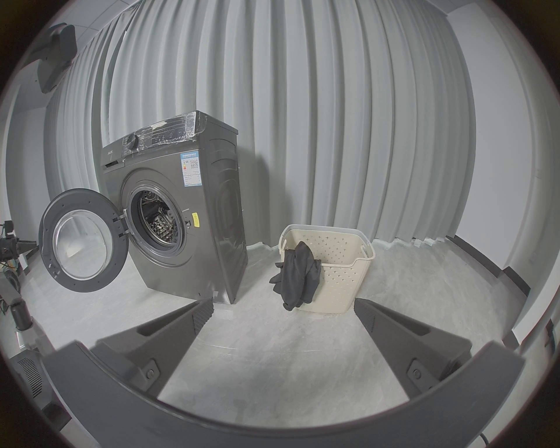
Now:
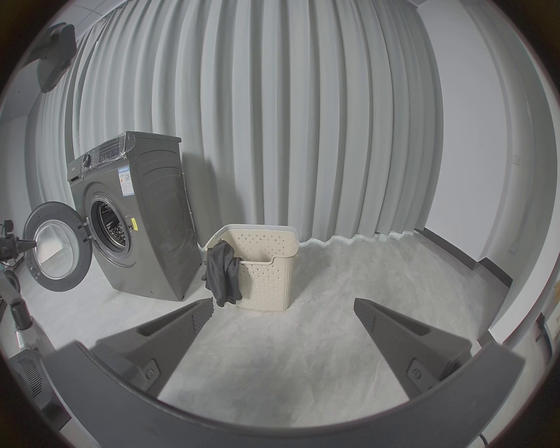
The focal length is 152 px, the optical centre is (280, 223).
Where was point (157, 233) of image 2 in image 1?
[220, 231]
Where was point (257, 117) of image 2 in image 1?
[314, 117]
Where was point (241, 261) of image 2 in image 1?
[321, 263]
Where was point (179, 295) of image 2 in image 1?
[231, 297]
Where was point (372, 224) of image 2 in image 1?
[411, 229]
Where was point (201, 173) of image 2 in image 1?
[251, 170]
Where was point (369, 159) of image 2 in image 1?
[414, 166]
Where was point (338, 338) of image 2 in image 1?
hidden
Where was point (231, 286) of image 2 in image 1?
[305, 290]
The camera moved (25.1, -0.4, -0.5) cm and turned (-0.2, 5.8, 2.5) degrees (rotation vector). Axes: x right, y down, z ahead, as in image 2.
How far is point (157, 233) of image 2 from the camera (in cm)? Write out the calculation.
Match in image 1: (220, 231)
Lens distortion: too large to triangulate
Depth by eye ~ 56.3 cm
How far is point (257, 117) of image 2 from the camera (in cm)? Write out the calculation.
Match in image 1: (314, 117)
Lens distortion: too large to triangulate
Depth by eye ~ 85.5 cm
